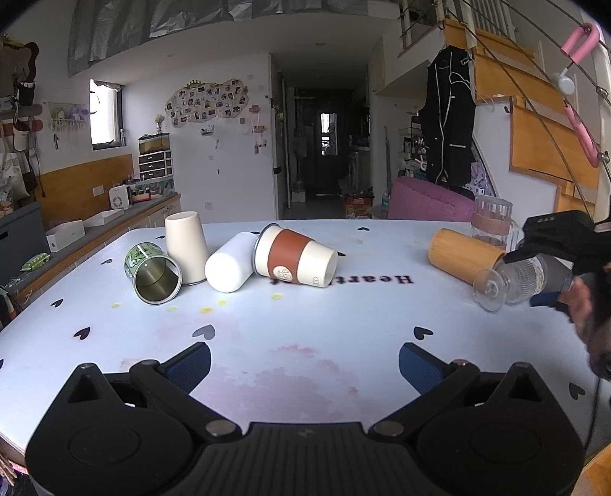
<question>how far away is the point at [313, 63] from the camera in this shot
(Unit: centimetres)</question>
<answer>270.1 cm from the camera.</answer>
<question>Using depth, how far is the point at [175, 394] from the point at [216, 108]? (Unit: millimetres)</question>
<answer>roughly 3223 mm</answer>
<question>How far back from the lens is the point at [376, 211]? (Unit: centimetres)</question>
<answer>Somewhere near 287.5 cm.</answer>
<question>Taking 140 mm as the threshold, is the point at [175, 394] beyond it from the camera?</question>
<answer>Nope.</answer>
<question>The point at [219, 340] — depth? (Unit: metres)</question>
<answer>0.315 m, roughly.</answer>
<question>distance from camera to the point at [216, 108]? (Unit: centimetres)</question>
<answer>Depth: 255.5 cm.</answer>
